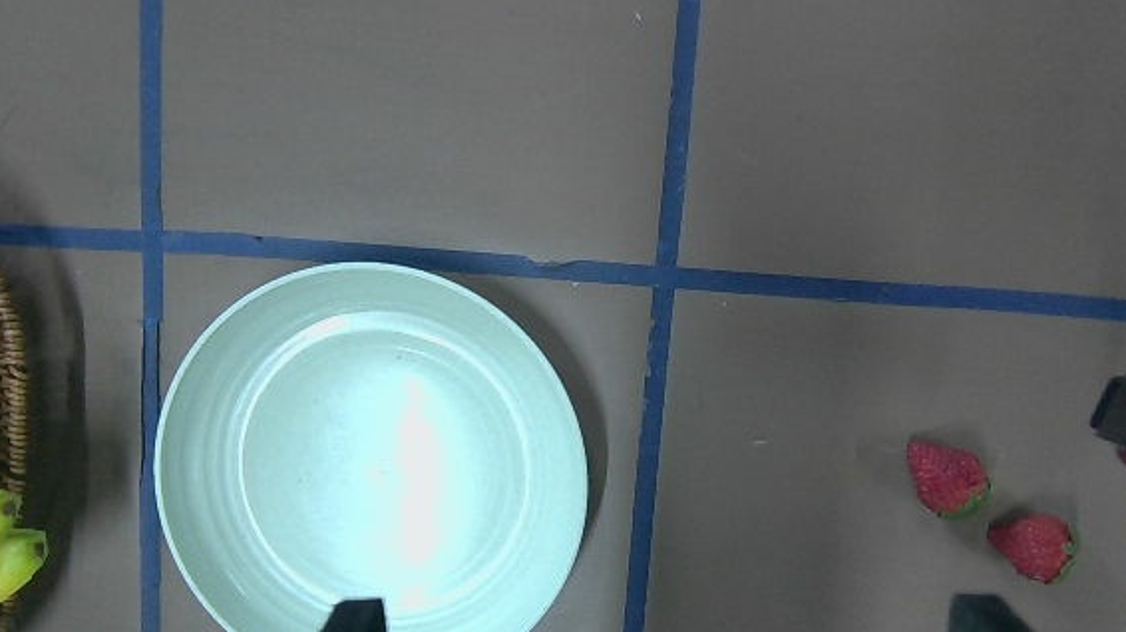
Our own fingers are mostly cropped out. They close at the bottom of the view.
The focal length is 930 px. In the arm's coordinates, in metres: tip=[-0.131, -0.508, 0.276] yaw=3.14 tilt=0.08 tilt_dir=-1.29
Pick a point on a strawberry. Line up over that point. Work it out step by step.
Strawberry: at (1041, 545)
Going straight down, the gripper lands at: (650, 397)
Error right in the image ≈ 0.171 m
Error up in the image ≈ -0.064 m
Image right, in the arm's axes = (cos(yaw), sin(yaw)) = (cos(3.14), sin(3.14)) = (-1.000, 0.002)
Image up, in the arm's axes = (-sin(yaw), cos(yaw)) = (-0.002, -1.000)
Move = error right * image right + error up * image up = 0.171 * (-1.000, 0.002) + (-0.064) * (-0.002, -1.000) = (-0.171, 0.064) m
New position = tip + move = (-0.131, -0.508) + (-0.171, 0.064) = (-0.302, -0.444) m
Distance to move = sqrt((-0.171)^2 + 0.064^2) = 0.183 m
Lined up already (within 0.02 m)? 0.183 >= 0.02, so no
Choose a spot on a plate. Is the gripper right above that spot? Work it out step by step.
Plate: at (369, 434)
Going straight down, the gripper lands at: (650, 397)
Error right in the image ≈ -0.131 m
Error up in the image ≈ -0.015 m
Image right, in the arm's axes = (cos(yaw), sin(yaw)) = (cos(3.14), sin(3.14)) = (-1.000, 0.002)
Image up, in the arm's axes = (-sin(yaw), cos(yaw)) = (-0.002, -1.000)
Move = error right * image right + error up * image up = -0.131 * (-1.000, 0.002) + (-0.015) * (-0.002, -1.000) = (0.131, 0.015) m
New position = tip + move = (-0.131, -0.508) + (0.131, 0.015) = (0.000, -0.493) m
Distance to move = sqrt(0.131^2 + 0.015^2) = 0.132 m
Lined up (within 0.02 m)? 0.132 >= 0.02, so no
